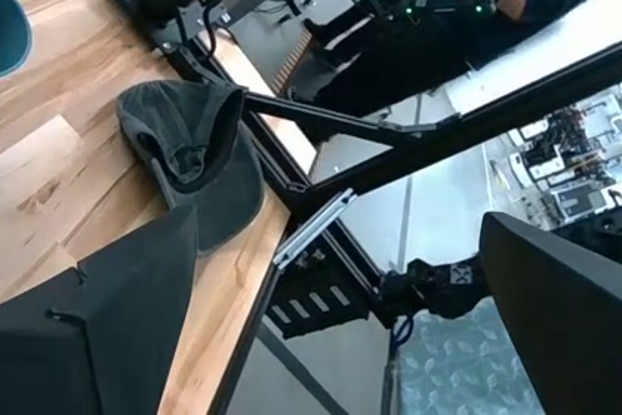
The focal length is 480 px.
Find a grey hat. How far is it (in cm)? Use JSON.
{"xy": [178, 113], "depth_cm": 61.3}
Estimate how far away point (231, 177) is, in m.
0.646
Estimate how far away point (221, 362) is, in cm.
53.2
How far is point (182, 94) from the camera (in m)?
0.626
